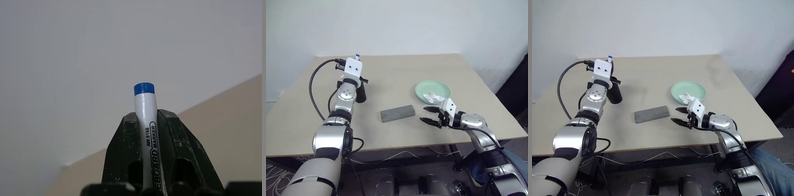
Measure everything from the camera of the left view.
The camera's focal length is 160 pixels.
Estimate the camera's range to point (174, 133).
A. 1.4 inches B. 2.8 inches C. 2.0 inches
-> B. 2.8 inches
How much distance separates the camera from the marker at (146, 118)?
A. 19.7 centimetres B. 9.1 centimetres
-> B. 9.1 centimetres
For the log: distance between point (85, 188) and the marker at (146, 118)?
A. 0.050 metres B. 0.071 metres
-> A. 0.050 metres
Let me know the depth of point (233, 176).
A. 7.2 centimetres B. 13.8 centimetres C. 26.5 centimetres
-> C. 26.5 centimetres
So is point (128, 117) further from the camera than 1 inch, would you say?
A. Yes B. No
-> A. Yes
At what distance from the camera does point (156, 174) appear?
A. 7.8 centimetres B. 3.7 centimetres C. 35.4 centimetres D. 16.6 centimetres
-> A. 7.8 centimetres
